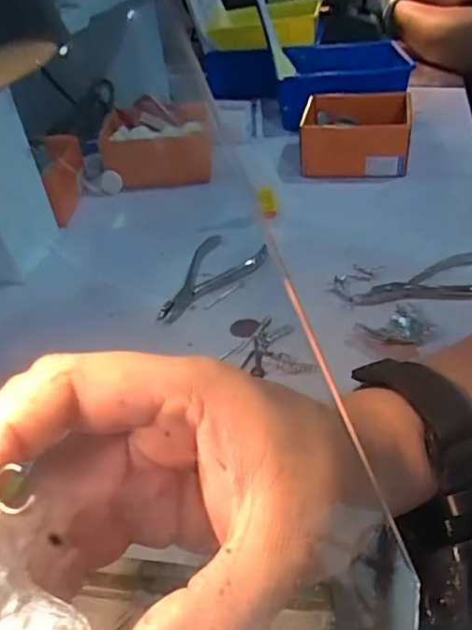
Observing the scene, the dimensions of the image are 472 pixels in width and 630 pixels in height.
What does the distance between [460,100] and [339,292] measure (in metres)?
0.569

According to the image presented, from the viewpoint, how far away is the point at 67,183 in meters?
0.617

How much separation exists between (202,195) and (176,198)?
30 millimetres

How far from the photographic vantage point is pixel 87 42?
74.8cm

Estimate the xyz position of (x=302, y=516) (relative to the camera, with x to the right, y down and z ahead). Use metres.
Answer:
(0.019, 0.057, 0.149)

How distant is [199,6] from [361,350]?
2.557 ft

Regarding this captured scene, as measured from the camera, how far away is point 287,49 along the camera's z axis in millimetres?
890

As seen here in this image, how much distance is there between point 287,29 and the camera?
0.882 metres

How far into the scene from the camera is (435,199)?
588 mm

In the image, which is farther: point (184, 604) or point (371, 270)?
point (371, 270)

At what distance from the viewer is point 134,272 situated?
504 mm

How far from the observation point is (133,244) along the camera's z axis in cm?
54.8

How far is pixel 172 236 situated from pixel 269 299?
15.5cm

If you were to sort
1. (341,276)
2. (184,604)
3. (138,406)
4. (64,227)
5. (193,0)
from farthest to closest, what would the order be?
(193,0)
(64,227)
(341,276)
(138,406)
(184,604)

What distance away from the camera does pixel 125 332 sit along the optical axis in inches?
17.03

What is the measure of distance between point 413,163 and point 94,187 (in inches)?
14.35

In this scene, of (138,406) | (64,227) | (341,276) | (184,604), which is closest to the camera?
(184,604)

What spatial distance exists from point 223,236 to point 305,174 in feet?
0.610

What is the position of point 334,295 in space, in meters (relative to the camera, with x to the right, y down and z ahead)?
(0.081, -0.014, 0.453)

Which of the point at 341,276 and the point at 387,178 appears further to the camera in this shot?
the point at 387,178

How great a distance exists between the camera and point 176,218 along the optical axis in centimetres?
59.2

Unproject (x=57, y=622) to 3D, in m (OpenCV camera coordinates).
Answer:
(-0.045, 0.076, 0.129)

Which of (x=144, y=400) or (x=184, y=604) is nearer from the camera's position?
(x=184, y=604)
